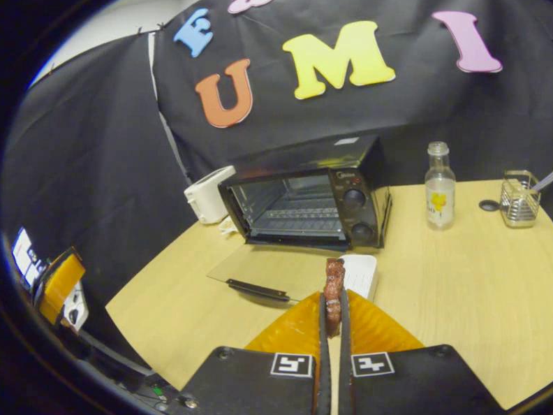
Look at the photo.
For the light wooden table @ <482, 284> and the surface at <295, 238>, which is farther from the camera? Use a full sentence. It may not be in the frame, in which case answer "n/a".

Checking the light wooden table @ <482, 284> against the surface at <295, 238>, the farther from the camera turns out to be the surface at <295, 238>.

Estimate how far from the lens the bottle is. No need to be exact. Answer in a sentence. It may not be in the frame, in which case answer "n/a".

The distance from the camera to the bottle comes out to 14 inches.

